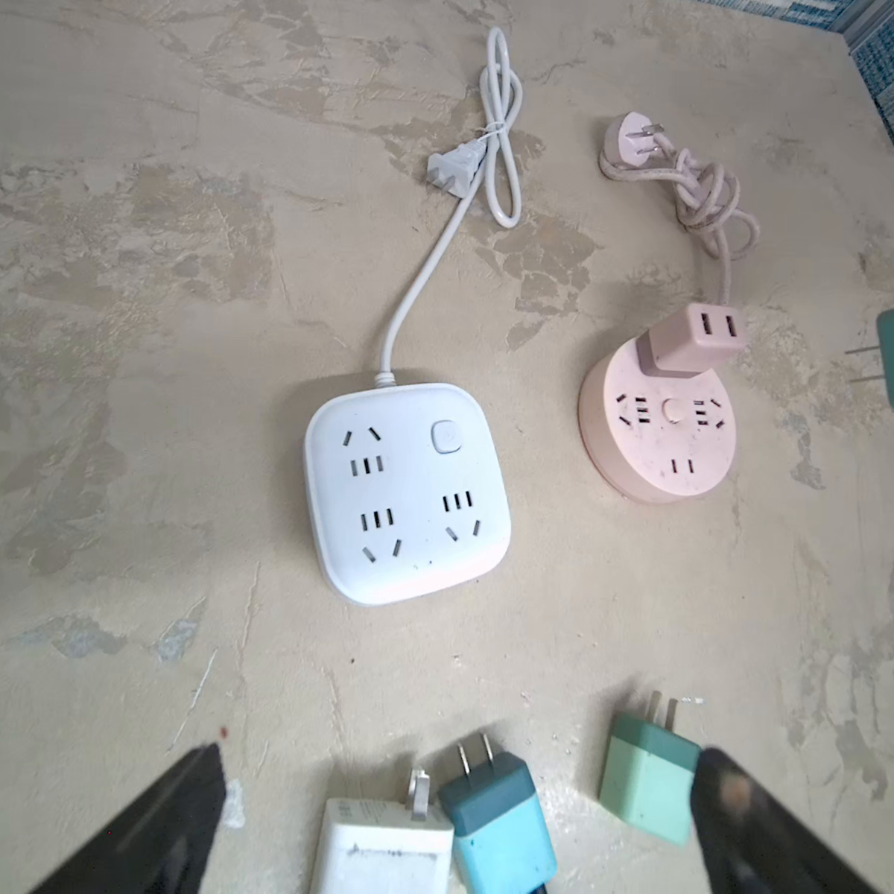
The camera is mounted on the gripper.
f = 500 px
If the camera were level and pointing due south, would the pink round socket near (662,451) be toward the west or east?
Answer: west
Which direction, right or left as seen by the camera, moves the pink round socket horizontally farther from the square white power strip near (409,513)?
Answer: right
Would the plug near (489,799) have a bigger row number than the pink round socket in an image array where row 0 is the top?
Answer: yes
